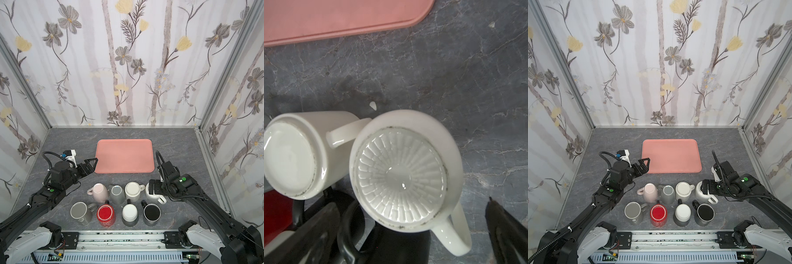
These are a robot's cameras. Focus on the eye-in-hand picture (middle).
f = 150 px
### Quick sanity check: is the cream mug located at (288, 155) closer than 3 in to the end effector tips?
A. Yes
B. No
B.

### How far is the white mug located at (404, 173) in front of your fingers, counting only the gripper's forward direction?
1.6 cm

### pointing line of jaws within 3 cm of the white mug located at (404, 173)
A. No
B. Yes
B.

